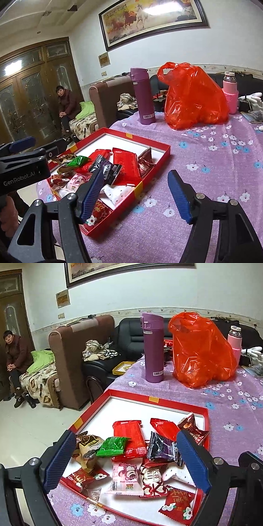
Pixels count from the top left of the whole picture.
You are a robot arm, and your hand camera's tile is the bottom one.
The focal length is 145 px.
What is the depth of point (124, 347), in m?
1.658
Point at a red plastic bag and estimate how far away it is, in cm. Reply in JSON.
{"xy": [202, 350], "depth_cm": 38.3}
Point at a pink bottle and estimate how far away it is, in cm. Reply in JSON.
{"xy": [234, 341], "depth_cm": 44.1}
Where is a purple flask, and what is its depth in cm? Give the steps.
Pixel: (153, 347)
Edge pixels: (143, 348), (163, 347)
Apparent span = sqrt((163 - 143)**2 + (348 - 347)**2) = 20 px
Actual span ~ 6.1 cm
Depth = focal length * actual span / apparent span = 145 * 6.1 / 20 = 44.2 cm
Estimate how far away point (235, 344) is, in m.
0.446
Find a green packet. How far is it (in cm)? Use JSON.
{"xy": [113, 445], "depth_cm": 20.8}
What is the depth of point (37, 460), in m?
0.066
